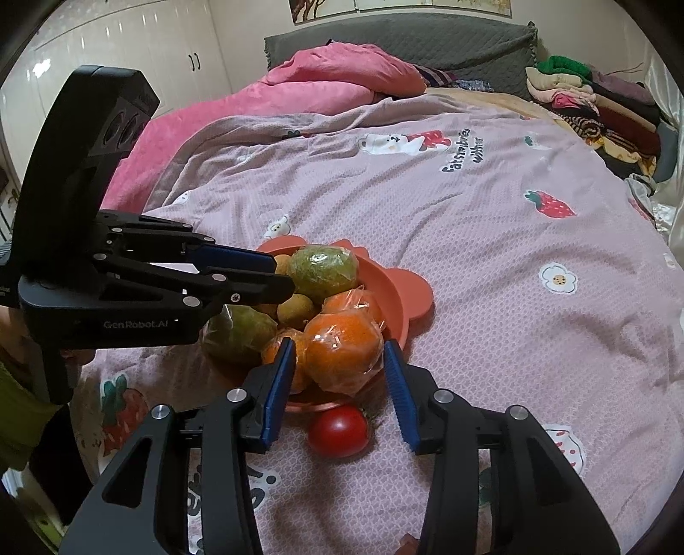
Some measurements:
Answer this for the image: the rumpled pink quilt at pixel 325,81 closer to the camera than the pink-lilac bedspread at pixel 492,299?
No
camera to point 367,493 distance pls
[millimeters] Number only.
99
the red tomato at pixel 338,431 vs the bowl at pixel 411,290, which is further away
bowl
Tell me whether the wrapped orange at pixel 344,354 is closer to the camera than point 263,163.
Yes
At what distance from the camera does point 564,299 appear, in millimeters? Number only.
136
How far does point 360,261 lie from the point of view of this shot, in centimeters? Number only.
19.4
